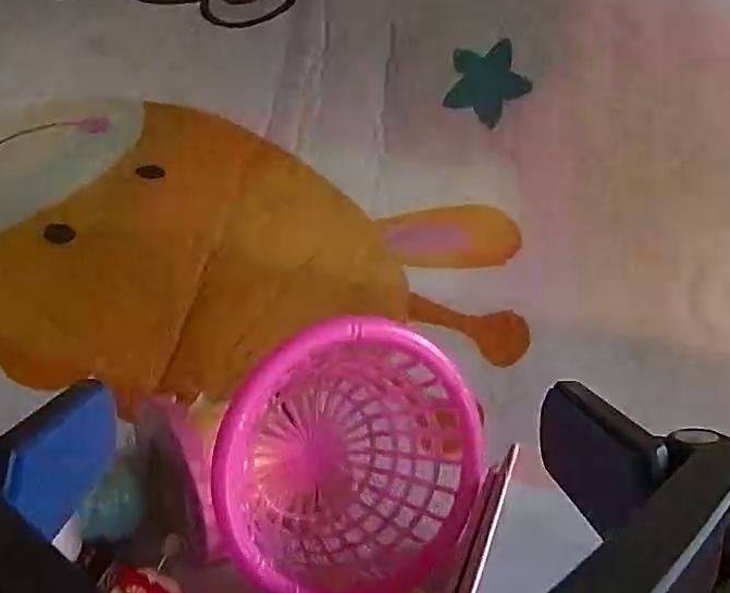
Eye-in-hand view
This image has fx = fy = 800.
How far away from the viewer does the pink plastic strainer at (353, 470) sit? In centimeters, please. Answer in a sentence.
The image puts the pink plastic strainer at (353, 470) at a depth of 23.0 cm.
Camera-to-spot at pixel (59, 7) range? In centimeters, please. Answer in a sentence.
From the look of it, the spot at pixel (59, 7) is 51.3 cm from the camera.
In this picture, how far from the camera is the spot at pixel (39, 159)? In centimeters, please. Answer in a sentence.
From the viewpoint of this photo, the spot at pixel (39, 159) is 37.8 cm away.
how far away is the spot at pixel (371, 164) from the pink plastic strainer at (353, 470)
In centimeters, please. Answer in a sentence.
The direct distance between the pink plastic strainer at (353, 470) and the spot at pixel (371, 164) works out to 20.8 cm.
At what distance from the camera does the spot at pixel (91, 299) appear? In centimeters, please. Answer in a sentence.
The camera sees the spot at pixel (91, 299) at a depth of 31.8 cm.
Would you say the spot at pixel (537, 64) is behind the spot at pixel (287, 485), depth-wise, from the camera's view?
yes
